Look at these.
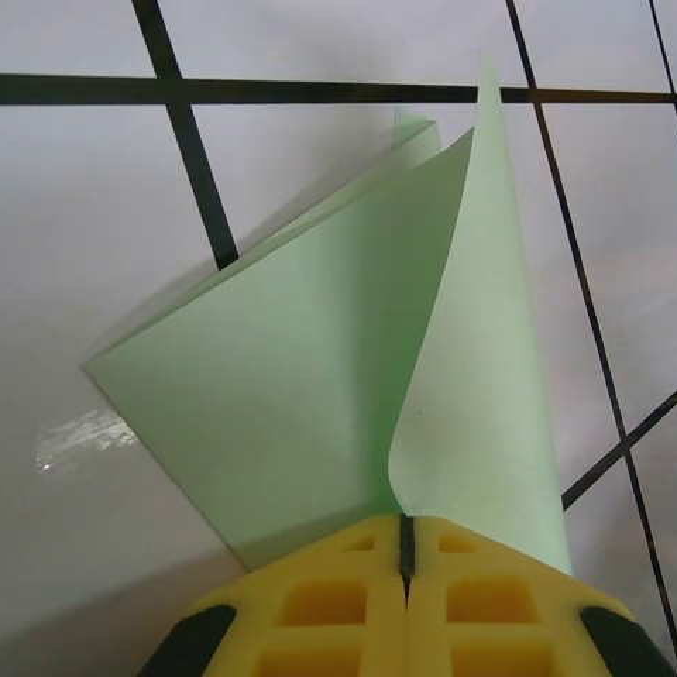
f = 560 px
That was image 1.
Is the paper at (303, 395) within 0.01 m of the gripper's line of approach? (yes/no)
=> No.
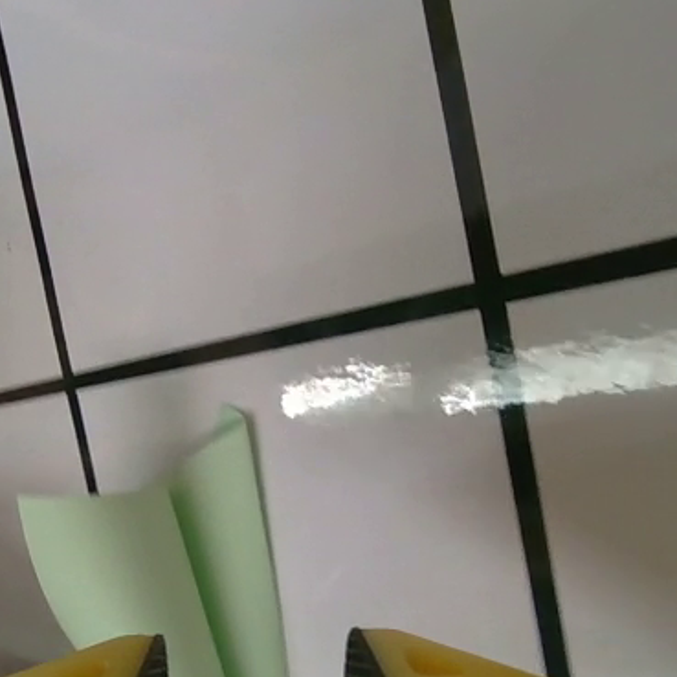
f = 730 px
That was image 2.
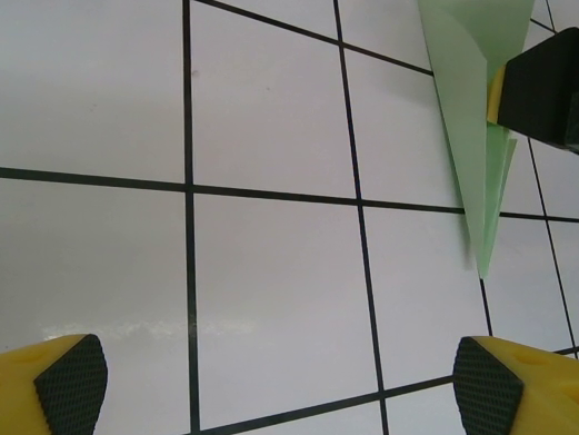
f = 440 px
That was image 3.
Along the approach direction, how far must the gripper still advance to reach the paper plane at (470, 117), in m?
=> 0.208
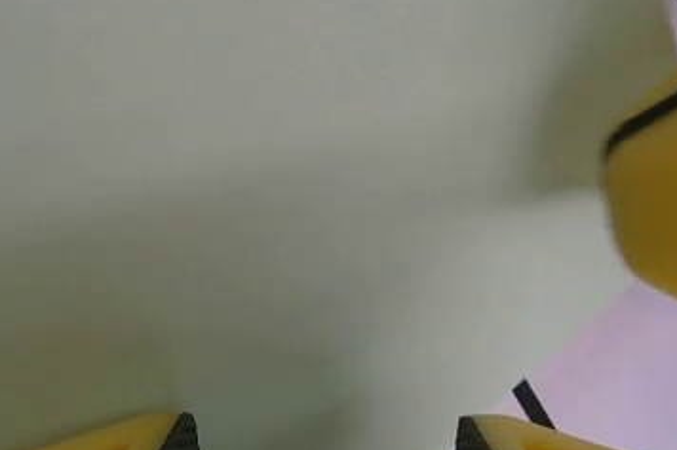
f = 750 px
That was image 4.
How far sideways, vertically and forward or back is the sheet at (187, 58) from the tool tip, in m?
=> left by 0.020, up by 0.040, forward by 0.033
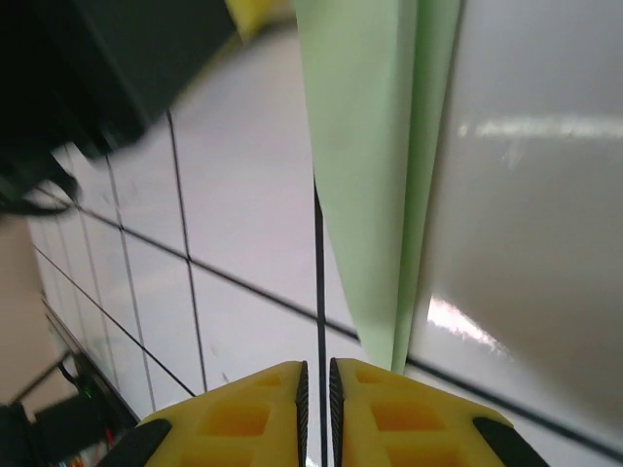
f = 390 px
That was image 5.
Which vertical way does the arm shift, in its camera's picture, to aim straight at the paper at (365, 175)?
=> up
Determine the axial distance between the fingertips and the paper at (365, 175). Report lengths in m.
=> 0.039
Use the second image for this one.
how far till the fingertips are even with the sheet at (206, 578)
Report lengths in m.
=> 0.050
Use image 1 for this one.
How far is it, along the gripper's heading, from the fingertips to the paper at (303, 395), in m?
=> 0.009
